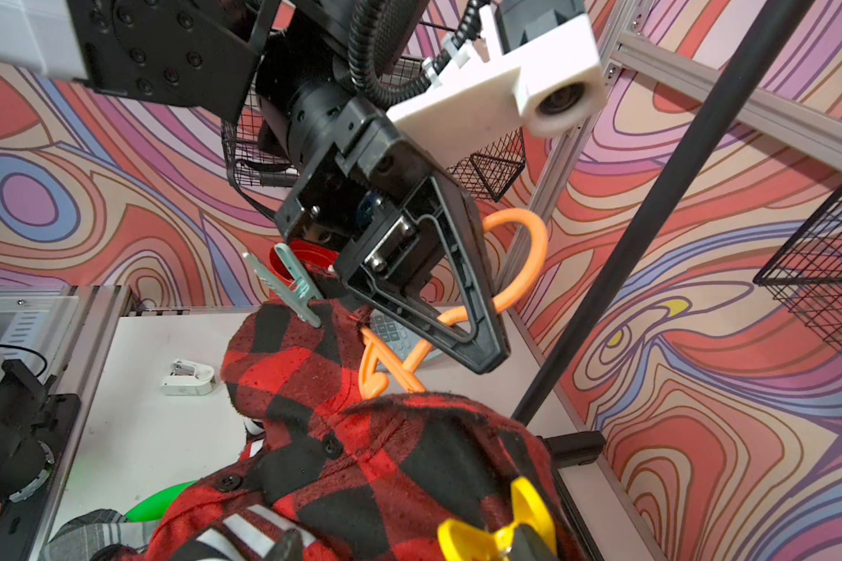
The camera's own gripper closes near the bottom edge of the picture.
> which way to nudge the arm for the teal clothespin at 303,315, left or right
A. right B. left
B. left
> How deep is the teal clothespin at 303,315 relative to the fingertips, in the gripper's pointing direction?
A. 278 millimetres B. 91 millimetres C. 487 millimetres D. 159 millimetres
D. 159 millimetres
